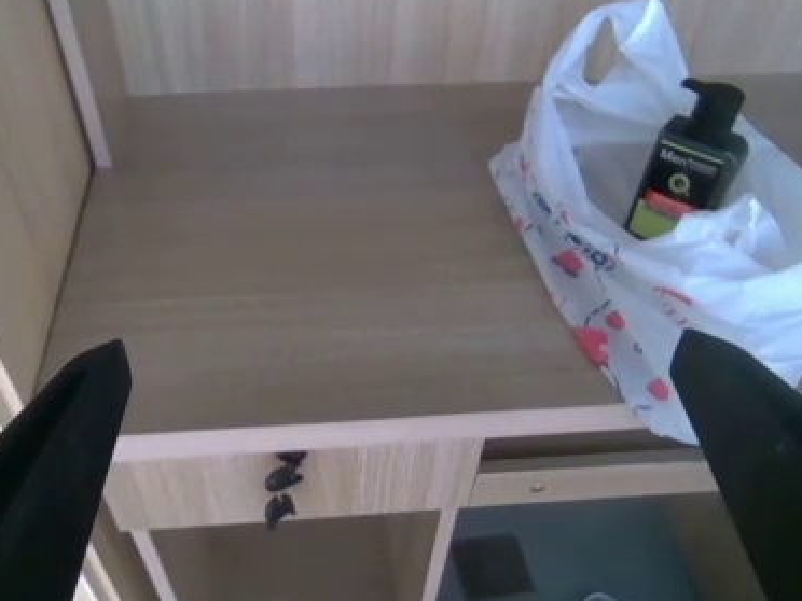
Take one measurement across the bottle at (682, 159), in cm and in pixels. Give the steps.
Real span ≈ 6.1 cm
Edges: (655, 147), (730, 182)
Apparent span = √((730 - 655)² + (182 - 147)²) = 83 px
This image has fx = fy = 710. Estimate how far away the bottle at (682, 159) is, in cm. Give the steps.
Distance from the camera = focal length · real span / apparent span = 710 · 6.1 / 83 = 52.2 cm
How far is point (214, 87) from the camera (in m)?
0.756
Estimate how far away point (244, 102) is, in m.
0.748
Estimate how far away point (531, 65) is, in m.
0.764
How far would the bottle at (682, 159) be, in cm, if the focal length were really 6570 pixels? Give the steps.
Distance from the camera = focal length · real span / apparent span = 6570 · 6.1 / 83 = 482.9 cm
